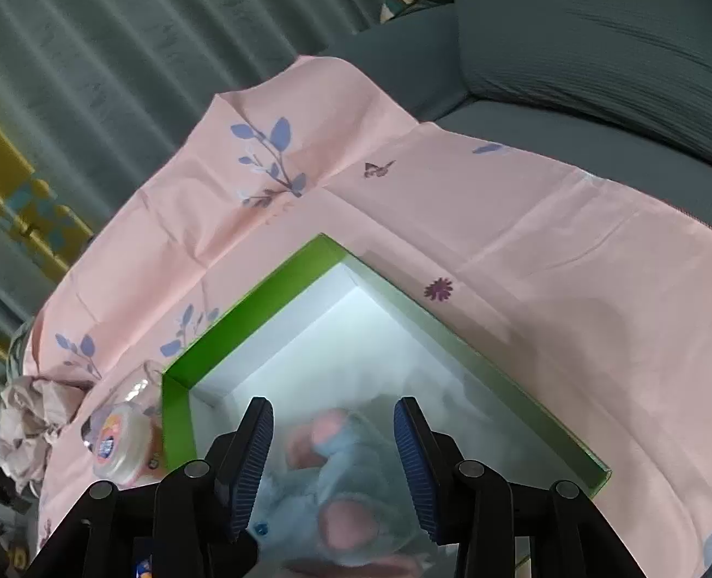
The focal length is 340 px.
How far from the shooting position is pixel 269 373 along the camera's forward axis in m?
0.30

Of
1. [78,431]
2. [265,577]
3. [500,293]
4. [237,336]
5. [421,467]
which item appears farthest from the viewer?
[78,431]

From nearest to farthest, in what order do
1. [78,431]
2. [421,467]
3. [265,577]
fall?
[421,467]
[265,577]
[78,431]

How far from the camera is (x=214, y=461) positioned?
0.07m

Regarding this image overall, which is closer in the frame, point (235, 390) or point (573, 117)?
point (235, 390)

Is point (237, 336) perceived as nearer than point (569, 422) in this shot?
No

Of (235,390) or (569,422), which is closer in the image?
(569,422)

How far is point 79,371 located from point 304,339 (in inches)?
24.86

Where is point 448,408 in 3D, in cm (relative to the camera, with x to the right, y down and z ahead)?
(6.1, 7.6, 20.2)

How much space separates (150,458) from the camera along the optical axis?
190 mm

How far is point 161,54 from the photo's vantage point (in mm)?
691

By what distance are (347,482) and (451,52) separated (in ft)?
2.48

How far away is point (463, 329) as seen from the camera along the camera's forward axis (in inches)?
9.67

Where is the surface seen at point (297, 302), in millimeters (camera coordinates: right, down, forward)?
(-53, 12, 300)

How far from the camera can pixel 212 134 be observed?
20.70 inches

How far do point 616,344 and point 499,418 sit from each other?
101mm

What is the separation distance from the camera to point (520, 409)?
5.25 inches

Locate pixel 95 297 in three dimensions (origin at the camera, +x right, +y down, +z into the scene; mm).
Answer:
(-516, 4, 524)

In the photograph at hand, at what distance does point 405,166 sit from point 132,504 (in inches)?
19.27

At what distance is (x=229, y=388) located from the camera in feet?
0.99

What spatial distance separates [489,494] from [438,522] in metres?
0.01

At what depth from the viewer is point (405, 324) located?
256 mm

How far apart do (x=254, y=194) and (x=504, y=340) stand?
0.47m
